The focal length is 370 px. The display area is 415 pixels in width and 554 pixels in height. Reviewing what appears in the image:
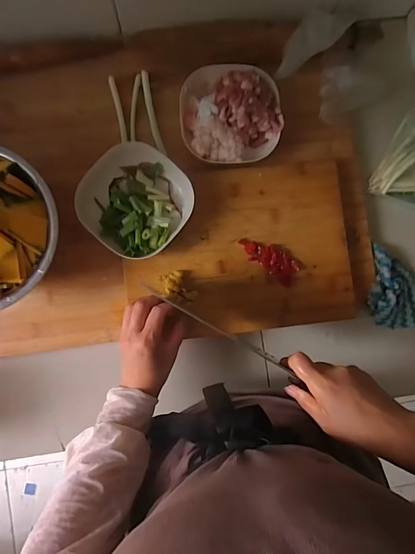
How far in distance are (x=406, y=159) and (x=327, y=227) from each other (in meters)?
0.158

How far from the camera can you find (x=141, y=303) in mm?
465

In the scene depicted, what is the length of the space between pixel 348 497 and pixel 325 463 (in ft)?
0.193

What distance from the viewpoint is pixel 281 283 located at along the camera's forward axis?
1.751 ft

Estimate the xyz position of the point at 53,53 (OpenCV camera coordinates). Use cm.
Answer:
(-22.4, -32.5, 53.8)

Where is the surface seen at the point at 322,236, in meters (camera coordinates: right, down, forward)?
(0.168, -0.059, 0.539)

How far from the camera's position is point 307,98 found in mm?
556

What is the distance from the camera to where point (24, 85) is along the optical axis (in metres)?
0.537

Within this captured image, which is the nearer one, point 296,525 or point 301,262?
point 296,525

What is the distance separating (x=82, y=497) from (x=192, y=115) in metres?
0.501

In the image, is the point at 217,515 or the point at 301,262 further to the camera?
the point at 301,262

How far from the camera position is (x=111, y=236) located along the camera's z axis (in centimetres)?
50.8

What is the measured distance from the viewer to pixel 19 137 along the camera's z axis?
547mm

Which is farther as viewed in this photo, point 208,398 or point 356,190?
point 356,190

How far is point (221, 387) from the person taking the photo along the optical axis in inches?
20.43

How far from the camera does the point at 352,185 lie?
553mm

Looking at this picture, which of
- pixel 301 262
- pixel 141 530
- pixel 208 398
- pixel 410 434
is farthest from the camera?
pixel 301 262

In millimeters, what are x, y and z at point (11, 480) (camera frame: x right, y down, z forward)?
(-681, 706, 1283)

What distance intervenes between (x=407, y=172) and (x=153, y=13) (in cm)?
44.8

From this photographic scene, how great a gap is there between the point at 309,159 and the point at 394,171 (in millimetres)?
129

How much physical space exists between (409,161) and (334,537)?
20.20 inches

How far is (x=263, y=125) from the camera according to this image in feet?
1.733

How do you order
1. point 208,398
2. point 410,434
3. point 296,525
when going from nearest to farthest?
point 296,525, point 410,434, point 208,398
